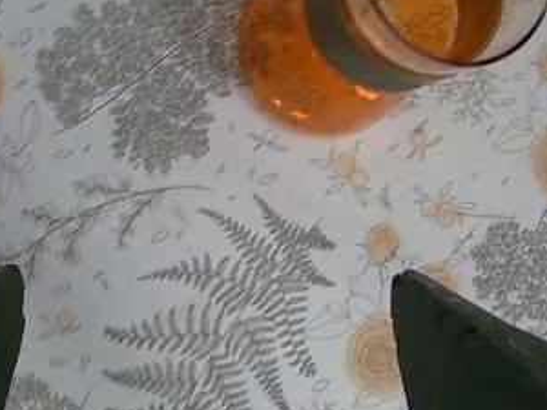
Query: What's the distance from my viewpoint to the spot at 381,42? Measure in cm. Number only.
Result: 24
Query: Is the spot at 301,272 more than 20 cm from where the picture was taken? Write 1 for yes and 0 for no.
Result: 1
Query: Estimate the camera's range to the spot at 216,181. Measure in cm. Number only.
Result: 34
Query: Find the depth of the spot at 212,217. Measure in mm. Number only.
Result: 342
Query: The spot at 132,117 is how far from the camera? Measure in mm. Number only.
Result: 332
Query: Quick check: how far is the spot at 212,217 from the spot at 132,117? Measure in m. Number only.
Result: 0.06
